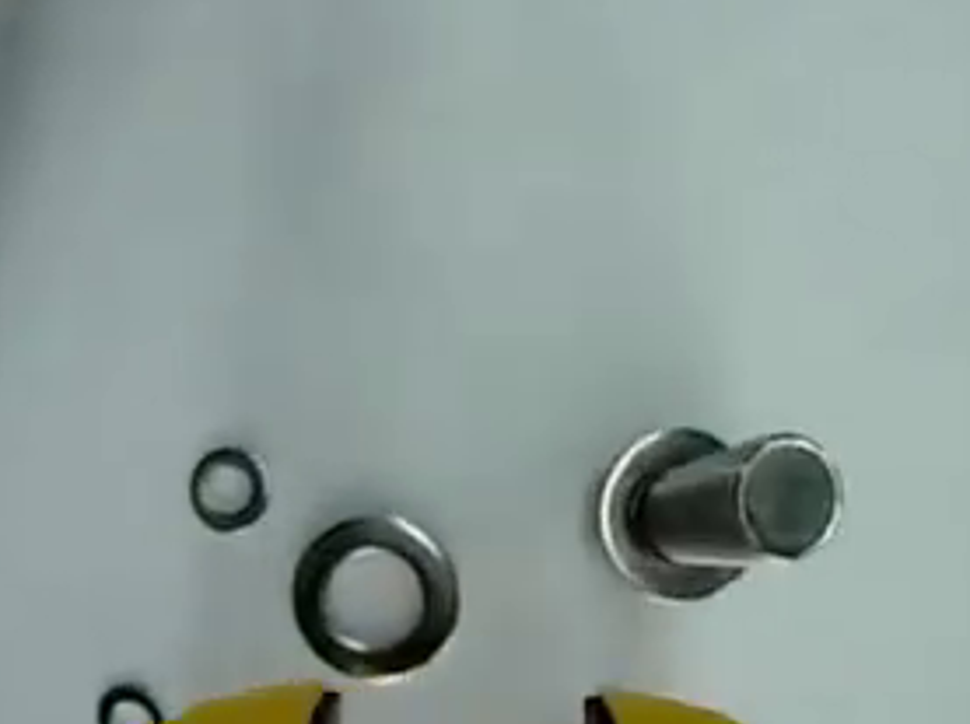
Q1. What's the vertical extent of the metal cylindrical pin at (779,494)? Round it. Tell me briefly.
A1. Its top is 0.07 m up.

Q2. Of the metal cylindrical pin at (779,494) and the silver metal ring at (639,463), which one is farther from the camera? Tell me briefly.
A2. Farther: the silver metal ring

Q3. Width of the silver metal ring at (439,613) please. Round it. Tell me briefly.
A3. Approximately 0.04 m.

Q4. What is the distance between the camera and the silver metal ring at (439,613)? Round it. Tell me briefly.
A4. I'd estimate 0.15 m.

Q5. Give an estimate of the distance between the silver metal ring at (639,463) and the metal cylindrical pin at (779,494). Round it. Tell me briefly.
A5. Estimated: 0.06 m.

